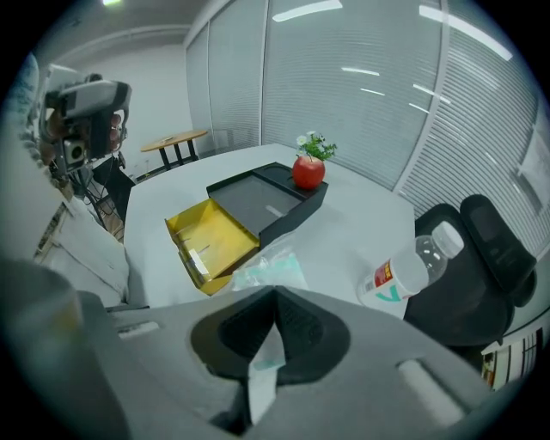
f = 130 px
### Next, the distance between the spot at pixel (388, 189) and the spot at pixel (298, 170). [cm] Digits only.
64.8

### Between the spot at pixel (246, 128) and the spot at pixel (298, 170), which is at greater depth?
spot at pixel (246, 128)

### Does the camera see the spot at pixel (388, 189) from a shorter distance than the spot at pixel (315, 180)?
No.

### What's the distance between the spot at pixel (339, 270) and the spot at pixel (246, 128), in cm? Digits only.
143.8

